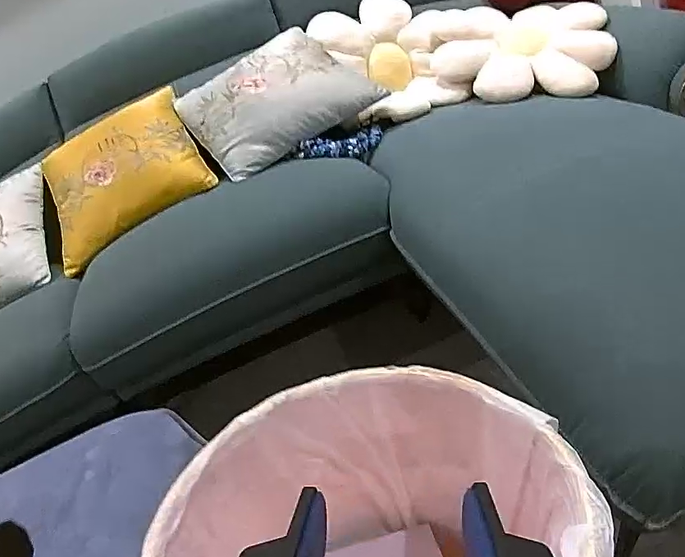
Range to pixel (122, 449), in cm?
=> 46 cm
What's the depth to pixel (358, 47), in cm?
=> 132 cm
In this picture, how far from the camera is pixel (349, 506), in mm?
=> 361 mm
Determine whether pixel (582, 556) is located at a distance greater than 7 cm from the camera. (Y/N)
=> Y
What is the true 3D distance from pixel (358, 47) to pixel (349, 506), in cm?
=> 126 cm
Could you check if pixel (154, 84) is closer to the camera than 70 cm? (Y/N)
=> N
